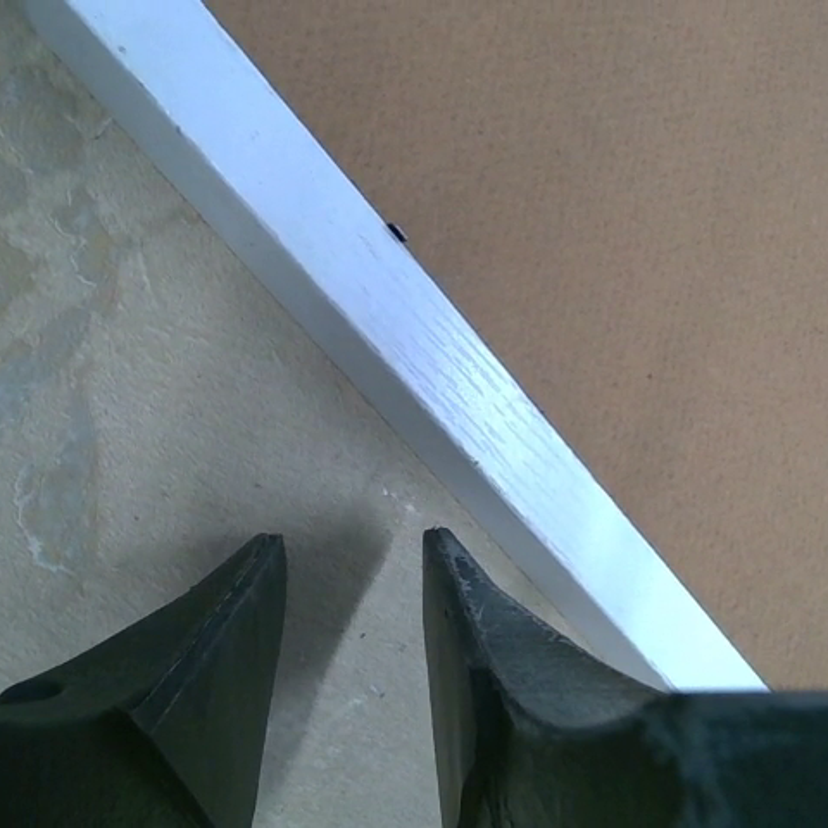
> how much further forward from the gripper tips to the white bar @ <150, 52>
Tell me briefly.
49 millimetres ahead.
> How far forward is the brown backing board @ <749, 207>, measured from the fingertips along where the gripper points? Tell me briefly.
Looks like 96 millimetres.
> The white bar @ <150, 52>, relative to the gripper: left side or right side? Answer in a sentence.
That's left.
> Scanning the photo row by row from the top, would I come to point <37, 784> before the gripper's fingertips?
No.
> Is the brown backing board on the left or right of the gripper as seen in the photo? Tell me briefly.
Right, that's it.
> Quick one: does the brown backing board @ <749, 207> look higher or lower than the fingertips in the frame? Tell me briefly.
The brown backing board @ <749, 207> is higher in the frame.
